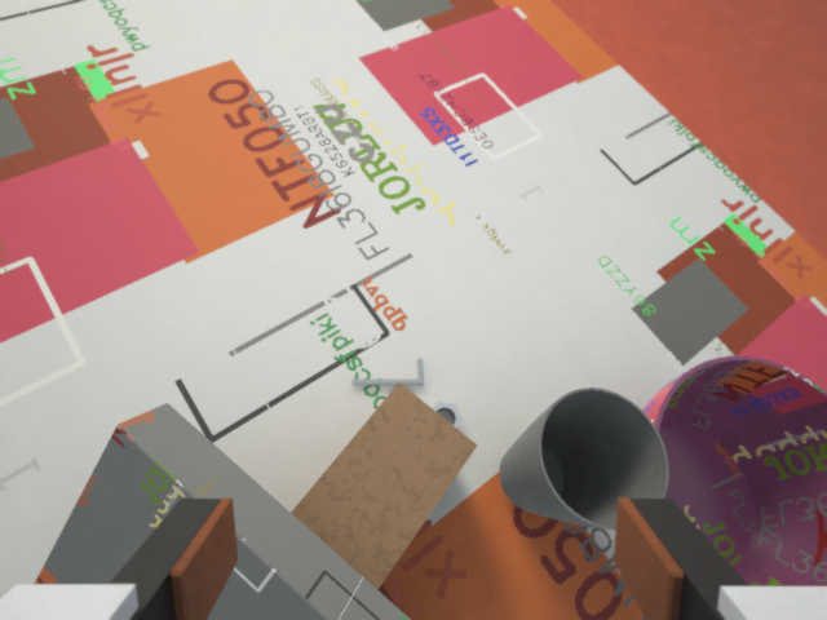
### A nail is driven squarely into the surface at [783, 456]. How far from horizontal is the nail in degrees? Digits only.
25

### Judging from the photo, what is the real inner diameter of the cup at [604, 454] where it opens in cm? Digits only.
5.0

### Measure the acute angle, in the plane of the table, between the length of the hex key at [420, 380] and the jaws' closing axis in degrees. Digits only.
3

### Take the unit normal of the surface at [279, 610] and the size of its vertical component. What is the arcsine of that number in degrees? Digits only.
48

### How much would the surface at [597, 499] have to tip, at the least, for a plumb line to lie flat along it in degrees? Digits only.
7

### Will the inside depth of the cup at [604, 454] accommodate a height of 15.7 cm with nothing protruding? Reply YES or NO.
NO.

